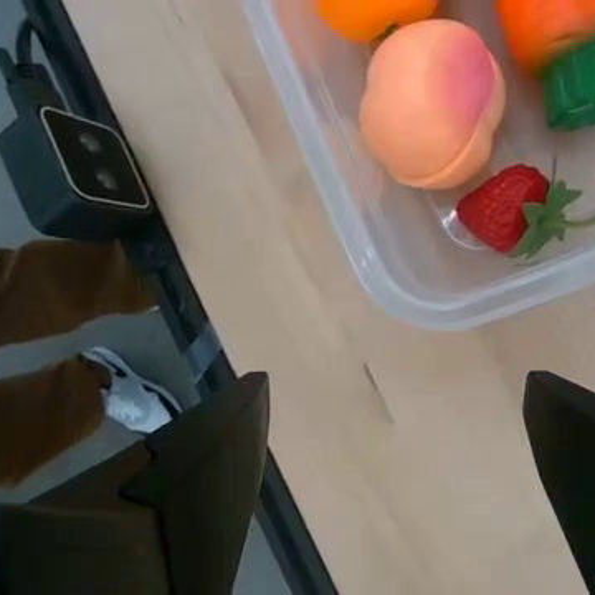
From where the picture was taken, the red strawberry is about 18.7 centimeters away.
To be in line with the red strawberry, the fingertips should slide 4.3 centimeters right.
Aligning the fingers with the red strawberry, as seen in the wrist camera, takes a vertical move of 2.0 centimeters up.
